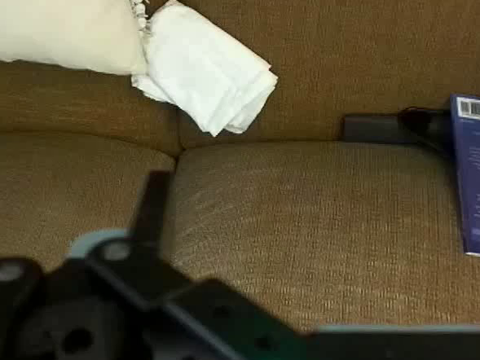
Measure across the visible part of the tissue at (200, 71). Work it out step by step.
Physical size ≈ 12.9 cm
Opposite edges: (178, 106), (226, 32)
Size in pixels = √((226 - 178)² + (106 - 32)²) = 88 px
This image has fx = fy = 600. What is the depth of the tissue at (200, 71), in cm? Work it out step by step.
Depth = focal length · physical size / size in pixels = 600 · 12.9 / 88 = 88.0 cm
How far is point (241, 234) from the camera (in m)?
0.760
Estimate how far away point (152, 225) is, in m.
0.128
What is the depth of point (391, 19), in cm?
79.4
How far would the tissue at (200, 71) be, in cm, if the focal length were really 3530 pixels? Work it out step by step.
Depth = focal length · physical size / size in pixels = 3530 · 12.9 / 88 = 517.5 cm
